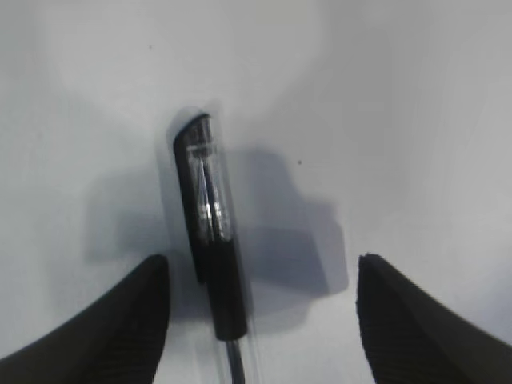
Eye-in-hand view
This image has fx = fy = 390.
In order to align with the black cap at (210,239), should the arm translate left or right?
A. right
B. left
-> B. left
